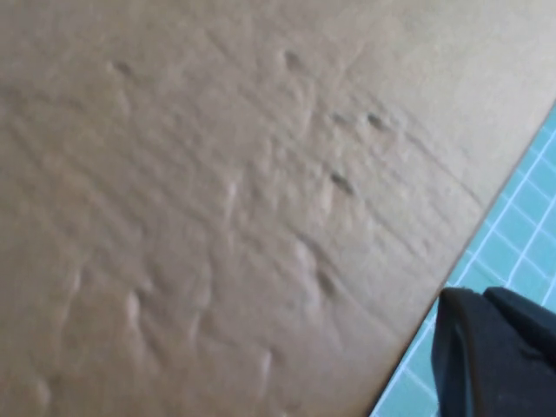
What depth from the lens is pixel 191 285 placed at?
0.272ft

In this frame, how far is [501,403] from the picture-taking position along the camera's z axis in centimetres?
7.2

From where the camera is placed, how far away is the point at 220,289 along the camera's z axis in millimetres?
84

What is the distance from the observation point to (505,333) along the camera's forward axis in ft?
0.31

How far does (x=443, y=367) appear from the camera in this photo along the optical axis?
10.8 centimetres

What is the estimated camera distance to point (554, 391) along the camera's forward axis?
76 millimetres
